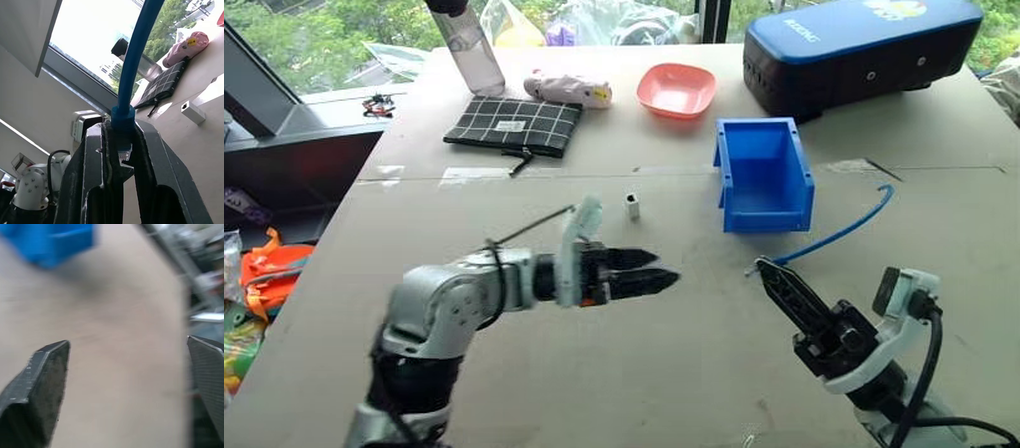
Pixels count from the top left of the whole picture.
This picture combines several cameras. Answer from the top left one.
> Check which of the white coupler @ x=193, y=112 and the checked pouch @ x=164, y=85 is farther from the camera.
The checked pouch.
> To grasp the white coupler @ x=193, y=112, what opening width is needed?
2.2 centimetres.
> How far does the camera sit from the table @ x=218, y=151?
23.5 centimetres.
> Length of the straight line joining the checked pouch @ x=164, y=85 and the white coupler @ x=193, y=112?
23.2 centimetres.
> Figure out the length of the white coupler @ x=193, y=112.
3.9 centimetres.
